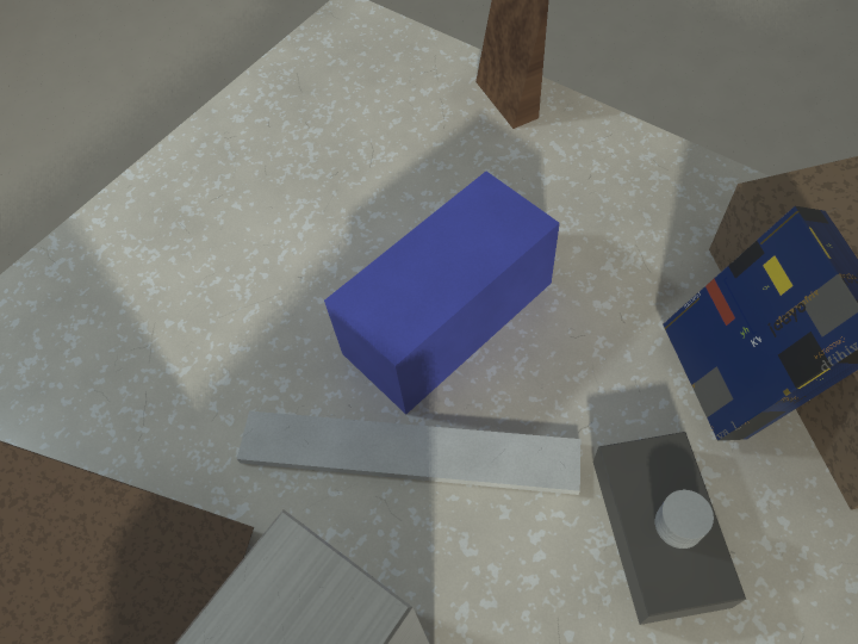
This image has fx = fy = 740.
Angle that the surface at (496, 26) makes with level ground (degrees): 79
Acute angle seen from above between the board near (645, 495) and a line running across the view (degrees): 81
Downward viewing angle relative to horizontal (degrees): 59
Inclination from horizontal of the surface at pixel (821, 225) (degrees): 28
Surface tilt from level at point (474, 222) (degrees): 0
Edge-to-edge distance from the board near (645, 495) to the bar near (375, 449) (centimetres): 0.5
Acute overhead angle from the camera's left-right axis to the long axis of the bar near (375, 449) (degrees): 7
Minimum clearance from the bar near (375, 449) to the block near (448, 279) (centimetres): 0.6
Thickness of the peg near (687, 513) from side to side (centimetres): 1.7
